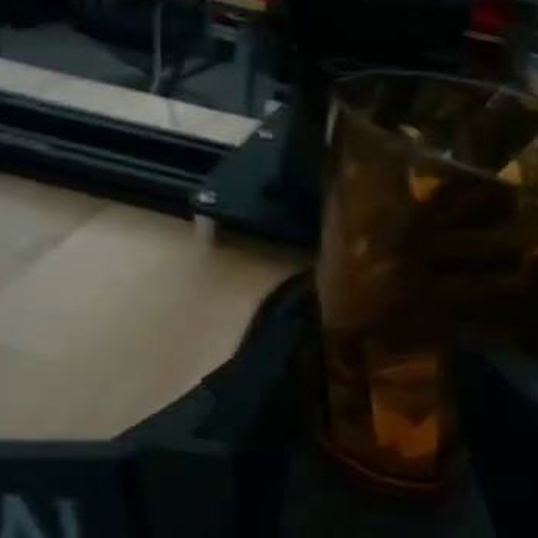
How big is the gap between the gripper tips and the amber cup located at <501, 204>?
The gap from the gripper tips to the amber cup located at <501, 204> is around 4.2 cm.
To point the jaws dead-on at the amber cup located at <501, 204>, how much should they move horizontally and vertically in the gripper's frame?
The alignment correction needed for the amber cup located at <501, 204> in the tool frame is 2.7 cm to the right and 2.9 cm up.
